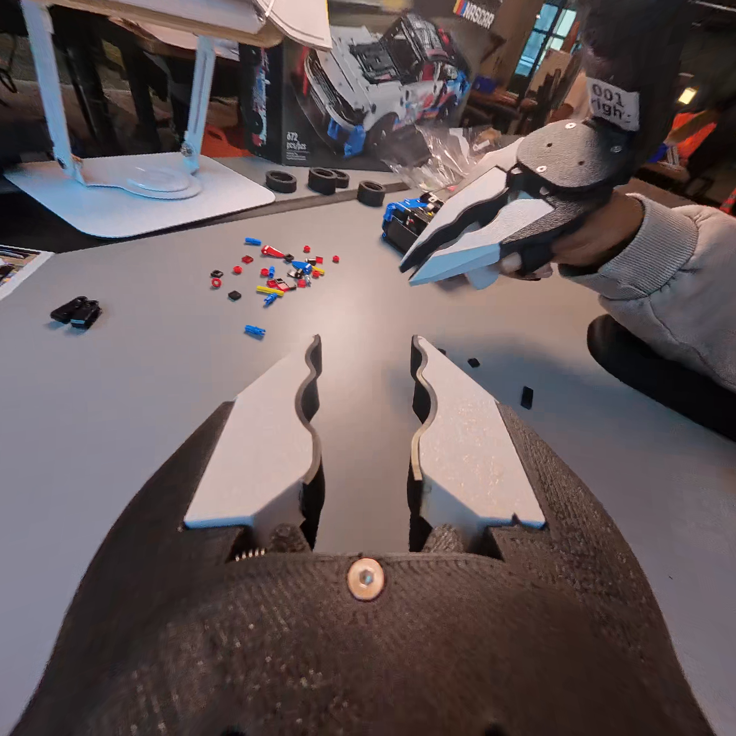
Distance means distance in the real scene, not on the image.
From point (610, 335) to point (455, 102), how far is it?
540mm

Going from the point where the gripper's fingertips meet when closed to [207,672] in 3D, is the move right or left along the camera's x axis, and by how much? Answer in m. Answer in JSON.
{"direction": "left", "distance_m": 0.021}

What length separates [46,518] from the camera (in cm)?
13.8

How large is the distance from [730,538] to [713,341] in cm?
15.7

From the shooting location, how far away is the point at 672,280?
0.25 m

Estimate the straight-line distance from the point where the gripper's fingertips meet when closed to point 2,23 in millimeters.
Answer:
1678

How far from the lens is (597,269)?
26.9 cm

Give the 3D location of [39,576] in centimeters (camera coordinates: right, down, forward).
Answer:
(-13.4, 8.5, 12.6)

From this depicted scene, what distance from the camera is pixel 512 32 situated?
4071 mm

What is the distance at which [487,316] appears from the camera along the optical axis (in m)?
0.34

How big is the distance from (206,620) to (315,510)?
0.12 m

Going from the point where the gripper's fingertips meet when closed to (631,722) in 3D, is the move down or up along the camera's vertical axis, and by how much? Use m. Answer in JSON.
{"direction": "down", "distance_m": 0.058}

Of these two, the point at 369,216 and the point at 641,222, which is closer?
the point at 641,222

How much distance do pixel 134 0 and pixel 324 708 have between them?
0.40 meters

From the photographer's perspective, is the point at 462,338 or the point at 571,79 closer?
the point at 462,338

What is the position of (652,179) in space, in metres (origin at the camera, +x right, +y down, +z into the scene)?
(1.936, -1.283, 2.103)

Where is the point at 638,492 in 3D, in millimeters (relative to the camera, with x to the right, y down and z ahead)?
(201, 92, 229)

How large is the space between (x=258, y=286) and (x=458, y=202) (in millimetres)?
184

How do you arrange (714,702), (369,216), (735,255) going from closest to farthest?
(714,702), (735,255), (369,216)

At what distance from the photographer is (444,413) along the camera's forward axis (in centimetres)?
8.9

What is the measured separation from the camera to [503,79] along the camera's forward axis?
13.673ft

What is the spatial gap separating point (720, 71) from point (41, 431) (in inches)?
264.30

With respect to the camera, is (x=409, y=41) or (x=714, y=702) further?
(x=409, y=41)

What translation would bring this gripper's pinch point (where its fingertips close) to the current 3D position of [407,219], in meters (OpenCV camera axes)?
(0.049, -0.171, 0.231)

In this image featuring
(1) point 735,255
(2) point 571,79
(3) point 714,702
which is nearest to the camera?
(3) point 714,702

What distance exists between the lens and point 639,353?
0.33 metres

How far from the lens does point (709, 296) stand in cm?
24.9
